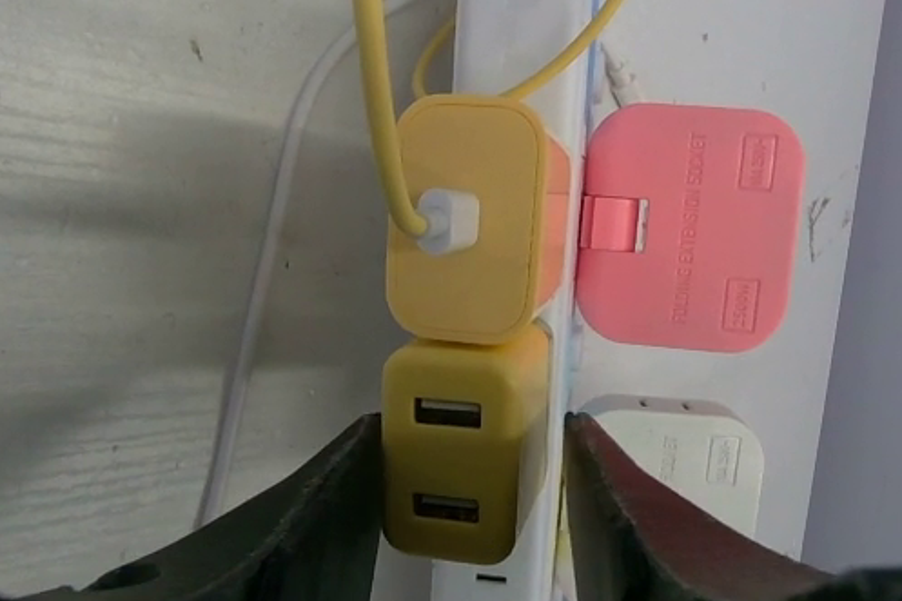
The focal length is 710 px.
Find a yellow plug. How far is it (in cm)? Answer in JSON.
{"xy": [465, 409], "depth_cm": 12.3}
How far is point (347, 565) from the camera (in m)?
0.107
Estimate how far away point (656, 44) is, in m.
0.300
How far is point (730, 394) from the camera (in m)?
0.421
